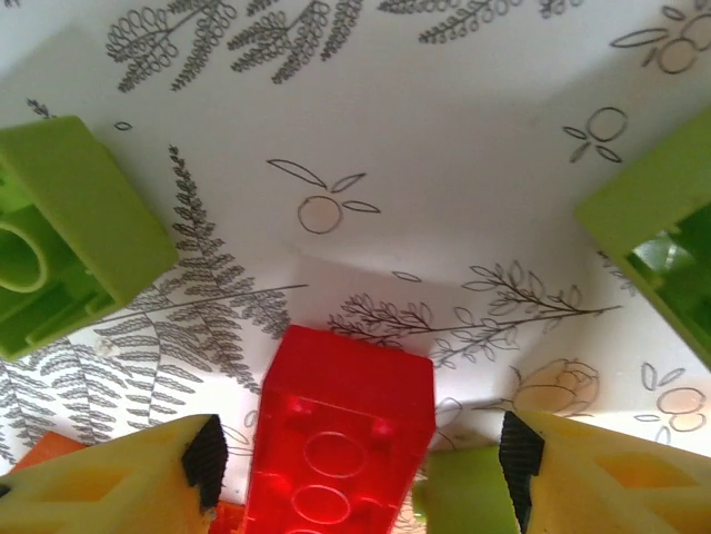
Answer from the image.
<question>does pixel [217, 224] sit further than 40 millimeters away from the lens
A: No B: Yes</question>
<answer>B</answer>
<question>Which object, pixel [414, 384] or pixel [674, 140], has more distance to the camera?
A: pixel [414, 384] B: pixel [674, 140]</question>
<answer>A</answer>
<question>Estimate depth: pixel [436, 161].
A: 137 millimeters B: 77 millimeters C: 243 millimeters D: 430 millimeters</question>
<answer>B</answer>
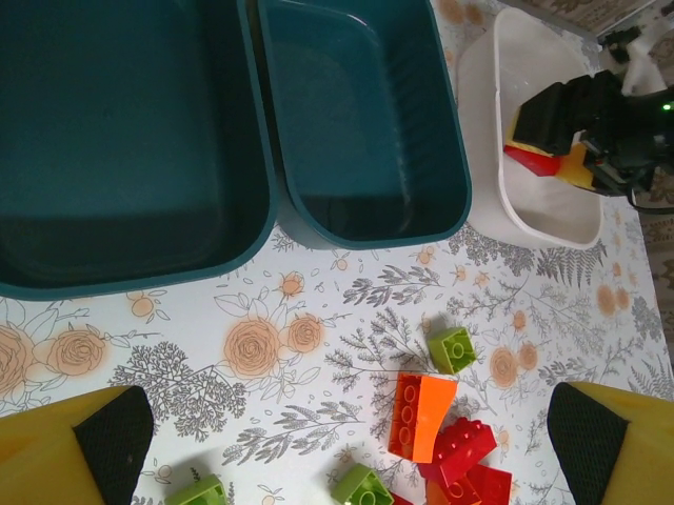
<question>does pixel [582, 421] sit further than 50 millimeters away from the lens
A: Yes B: No</question>
<answer>A</answer>
<question>Which object, pixel [540, 363] or pixel [442, 432], has more distance to the camera?
A: pixel [540, 363] B: pixel [442, 432]</question>
<answer>A</answer>
<question>Estimate depth: pixel [5, 314].
A: 465 millimeters B: 226 millimeters</question>
<answer>B</answer>
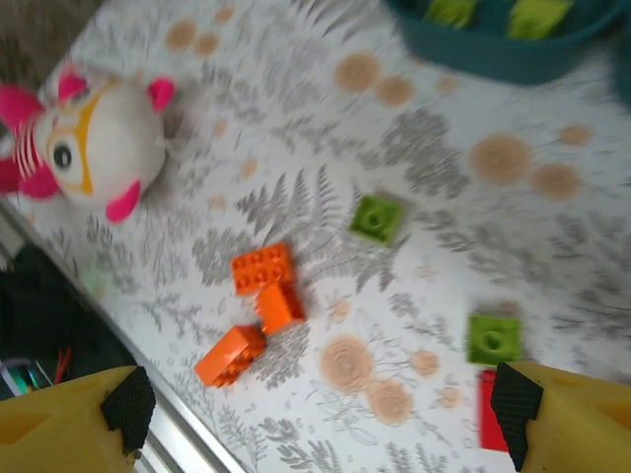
<question>does pixel [606, 243] sit further than 600 millimeters away from the lens
A: Yes B: No</question>
<answer>B</answer>
<question>Which object, pixel [184, 39] or pixel [305, 320], has more distance to the camera?
A: pixel [305, 320] B: pixel [184, 39]</question>
<answer>B</answer>
<question>Estimate depth: pixel [290, 439].
A: 602 millimeters B: 142 millimeters C: 292 millimeters D: 69 millimeters</question>
<answer>C</answer>
